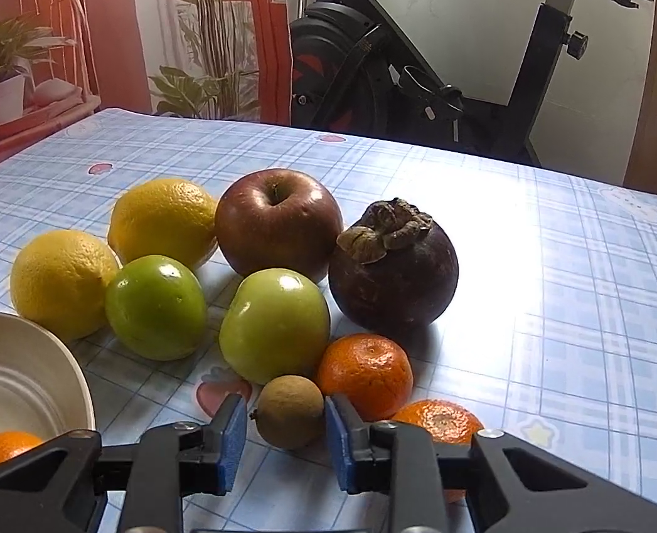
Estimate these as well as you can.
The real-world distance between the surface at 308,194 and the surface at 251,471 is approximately 12.8 cm.
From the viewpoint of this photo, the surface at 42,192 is 36.4 cm away.
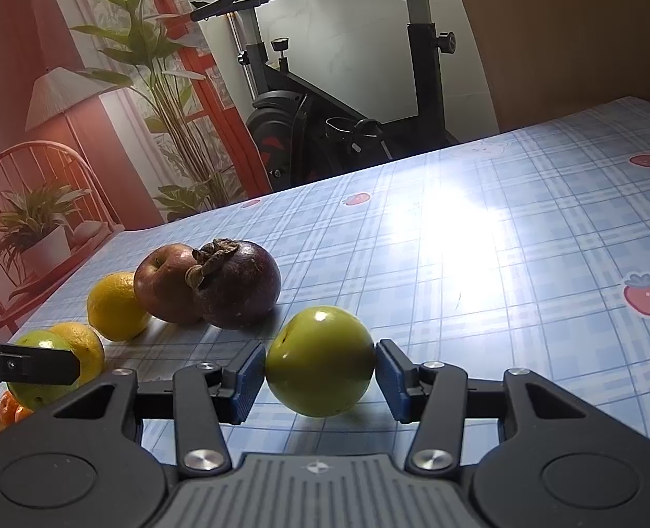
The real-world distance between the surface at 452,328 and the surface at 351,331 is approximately 7.7 cm.
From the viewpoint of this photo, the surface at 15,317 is 75.4 cm away.
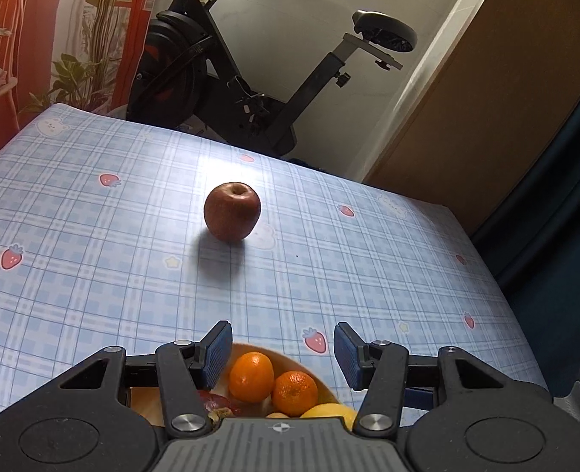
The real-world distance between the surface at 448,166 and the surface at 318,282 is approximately 51.3 cm.
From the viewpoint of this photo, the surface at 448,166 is 66.1 cm away.
